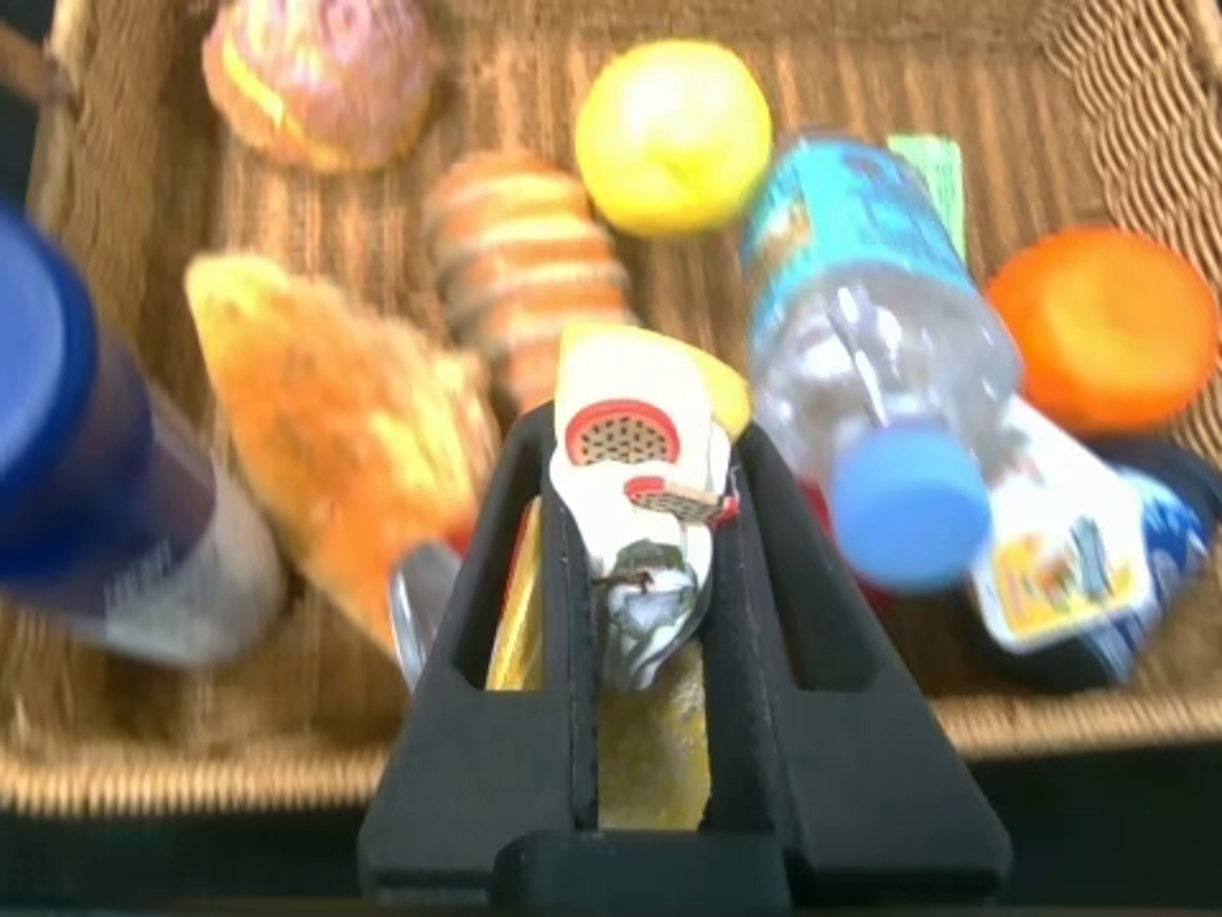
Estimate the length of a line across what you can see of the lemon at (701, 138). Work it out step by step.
Physical size ≈ 6.3 cm
Opposite edges: (576, 138), (770, 138)
Size in the image = 770 - 576 = 194 px
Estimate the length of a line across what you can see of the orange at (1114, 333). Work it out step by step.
Physical size ≈ 7.1 cm
Opposite edges: (1077, 230), (1148, 426)
Size in the image = √((1148 - 1077)² + (426 - 230)²) = 208 px
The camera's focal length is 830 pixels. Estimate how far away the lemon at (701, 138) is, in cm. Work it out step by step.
Depth = focal length · physical size / size in the image = 830 · 6.3 / 194 = 27.0 cm
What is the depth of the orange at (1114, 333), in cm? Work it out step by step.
Depth = focal length · physical size / size in the image = 830 · 7.1 / 208 = 28.3 cm
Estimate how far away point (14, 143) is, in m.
0.318
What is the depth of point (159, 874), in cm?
24.5
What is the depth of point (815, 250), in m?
0.220
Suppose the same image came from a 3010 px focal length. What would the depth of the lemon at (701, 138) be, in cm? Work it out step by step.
Depth = focal length · physical size / size in the image = 3010 · 6.3 / 194 = 97.7 cm
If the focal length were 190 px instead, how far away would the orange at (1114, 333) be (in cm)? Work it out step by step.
Depth = focal length · physical size / size in the image = 190 · 7.1 / 208 = 6.5 cm
